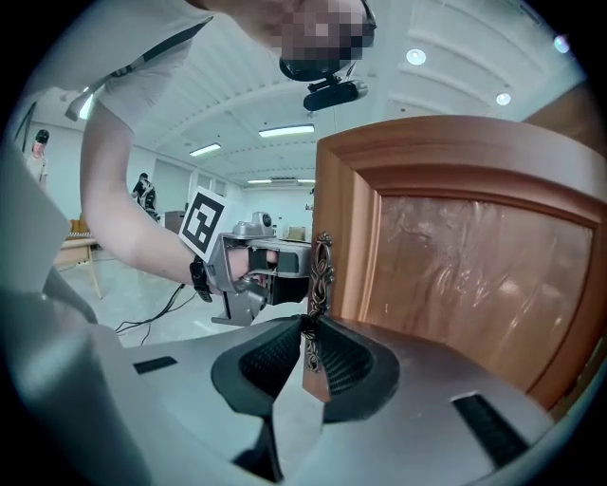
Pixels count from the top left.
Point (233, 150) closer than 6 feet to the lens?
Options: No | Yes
No
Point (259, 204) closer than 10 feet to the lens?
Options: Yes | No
No
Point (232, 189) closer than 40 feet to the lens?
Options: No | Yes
Yes
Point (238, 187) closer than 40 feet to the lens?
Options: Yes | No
Yes
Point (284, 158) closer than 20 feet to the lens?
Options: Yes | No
Yes
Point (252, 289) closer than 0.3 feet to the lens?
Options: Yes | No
No
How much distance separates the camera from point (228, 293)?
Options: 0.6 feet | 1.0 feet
0.6 feet
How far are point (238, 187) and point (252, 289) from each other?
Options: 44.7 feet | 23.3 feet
23.3 feet
